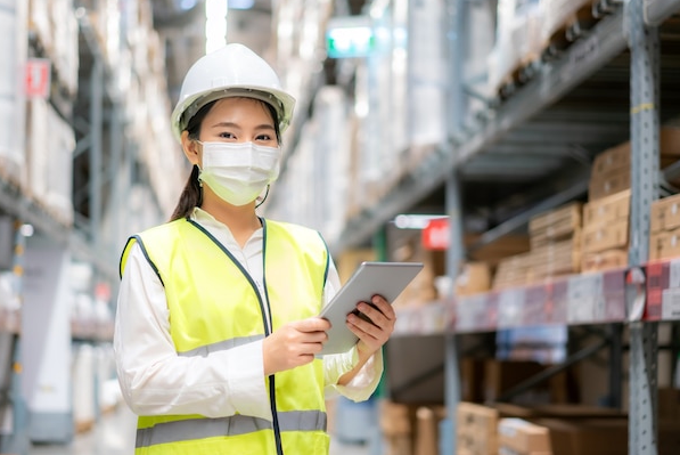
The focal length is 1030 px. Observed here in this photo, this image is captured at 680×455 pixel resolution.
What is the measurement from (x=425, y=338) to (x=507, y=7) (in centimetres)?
444

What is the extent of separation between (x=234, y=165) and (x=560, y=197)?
10.7 feet

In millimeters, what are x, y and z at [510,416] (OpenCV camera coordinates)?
(878, 972, 5278)

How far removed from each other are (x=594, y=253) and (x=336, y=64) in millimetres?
9005

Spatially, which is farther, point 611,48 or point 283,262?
point 611,48

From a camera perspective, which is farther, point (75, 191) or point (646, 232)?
point (75, 191)

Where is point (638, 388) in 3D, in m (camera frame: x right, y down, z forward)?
(0.97, 0.52, 3.35)

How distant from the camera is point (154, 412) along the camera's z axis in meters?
2.19

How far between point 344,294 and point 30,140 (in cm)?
588

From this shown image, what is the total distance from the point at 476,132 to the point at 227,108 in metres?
3.35

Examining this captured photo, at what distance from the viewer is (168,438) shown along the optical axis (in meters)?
2.25

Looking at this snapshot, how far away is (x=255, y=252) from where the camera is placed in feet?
7.98

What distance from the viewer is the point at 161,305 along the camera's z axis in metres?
2.24

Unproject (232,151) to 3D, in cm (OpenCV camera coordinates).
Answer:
(-25, -18, 238)

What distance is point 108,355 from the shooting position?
49.1 feet

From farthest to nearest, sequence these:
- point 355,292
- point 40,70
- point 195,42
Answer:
point 195,42 → point 40,70 → point 355,292

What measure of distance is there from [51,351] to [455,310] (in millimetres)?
5374

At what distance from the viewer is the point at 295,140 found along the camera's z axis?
1868cm

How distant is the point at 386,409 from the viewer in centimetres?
773

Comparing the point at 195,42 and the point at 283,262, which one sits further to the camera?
the point at 195,42

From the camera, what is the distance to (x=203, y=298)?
89.2 inches

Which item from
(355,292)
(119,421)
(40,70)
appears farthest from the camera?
(119,421)

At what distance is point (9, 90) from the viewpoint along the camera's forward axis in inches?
250
